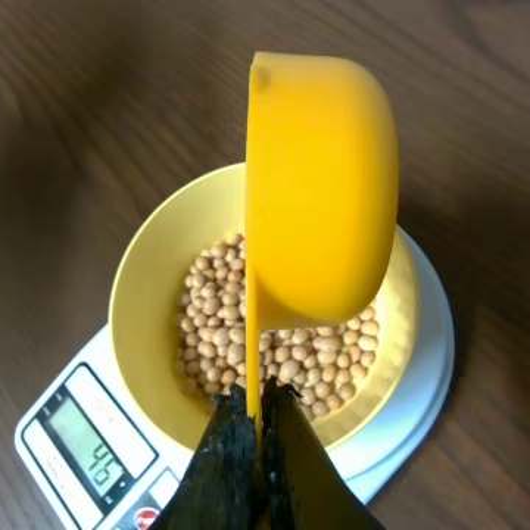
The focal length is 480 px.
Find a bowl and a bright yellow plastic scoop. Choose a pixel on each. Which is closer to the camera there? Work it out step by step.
Bowl: at (199, 214), depth ≈ 21.4 cm
Bright yellow plastic scoop: at (321, 206), depth ≈ 9.2 cm
Comparison: 9.2 < 21.4
Closer to the camera: bright yellow plastic scoop
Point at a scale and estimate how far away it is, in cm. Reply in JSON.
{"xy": [105, 463], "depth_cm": 23.7}
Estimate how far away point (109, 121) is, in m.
0.34
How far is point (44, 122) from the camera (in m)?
0.36
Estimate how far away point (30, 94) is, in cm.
37.6
